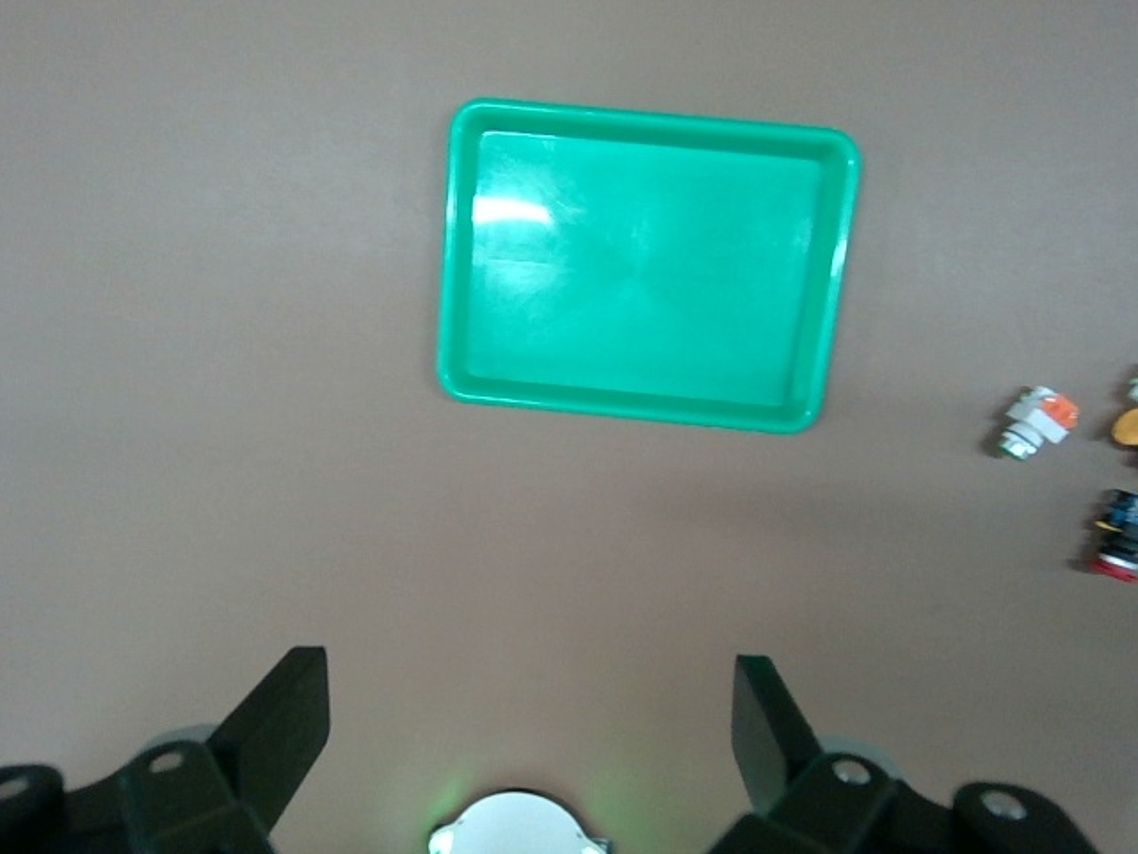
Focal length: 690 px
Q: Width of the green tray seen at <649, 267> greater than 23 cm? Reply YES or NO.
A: YES
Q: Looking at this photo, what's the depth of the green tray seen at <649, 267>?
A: That's 60.4 cm.
